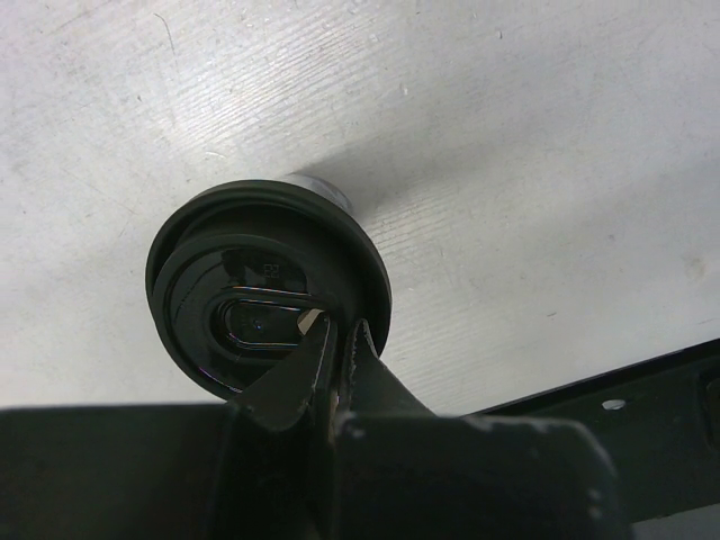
### what depth is the spot at pixel (623, 240) at
Answer in inches.
10.2 in or so.

### Depth to the spot at pixel (603, 147), please. Answer in inches.
Maybe 9.5 in.

### depth of the spot at pixel (601, 275)
Answer in inches.
Roughly 10.6 in.

### What's the camera's distance to the spot at pixel (105, 243) in inches?
Its depth is about 10.8 in.

### Guess how far the spot at pixel (659, 455) is from the lens. Answer in inches.
About 12.6 in from the camera.

